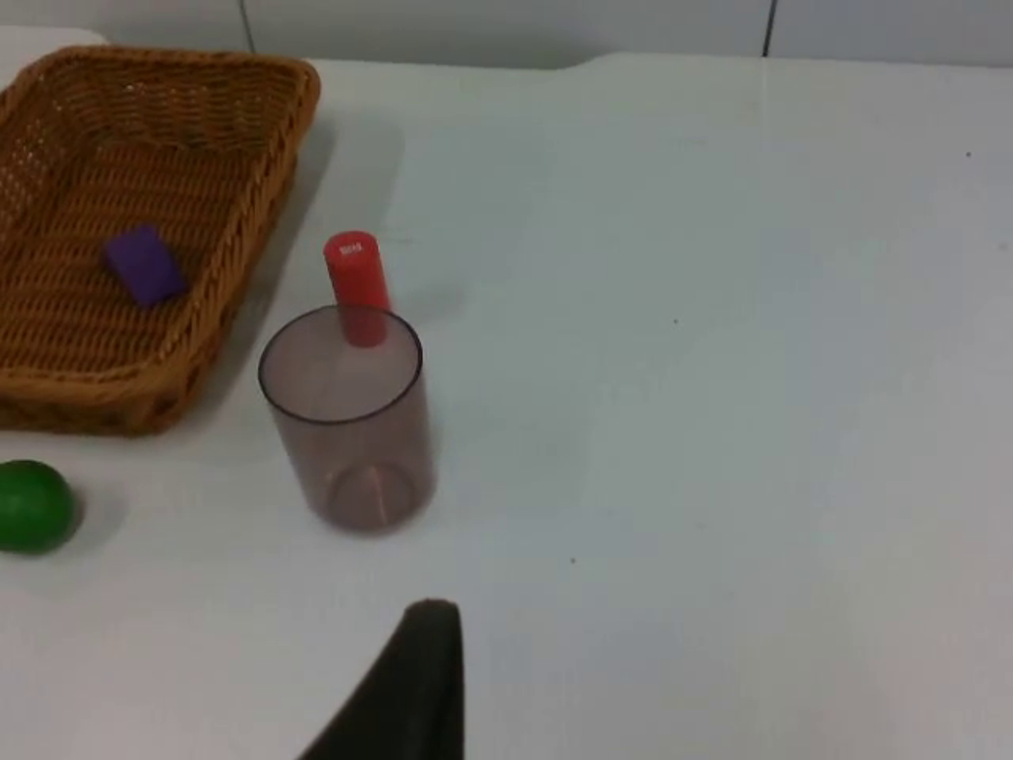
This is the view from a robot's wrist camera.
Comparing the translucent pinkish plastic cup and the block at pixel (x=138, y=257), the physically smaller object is the block.
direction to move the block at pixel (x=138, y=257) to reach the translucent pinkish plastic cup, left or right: right
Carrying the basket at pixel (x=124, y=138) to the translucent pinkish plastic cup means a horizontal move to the right in the frame.
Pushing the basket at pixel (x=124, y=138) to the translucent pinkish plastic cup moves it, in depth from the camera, closer
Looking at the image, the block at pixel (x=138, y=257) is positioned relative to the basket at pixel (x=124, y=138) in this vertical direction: down.
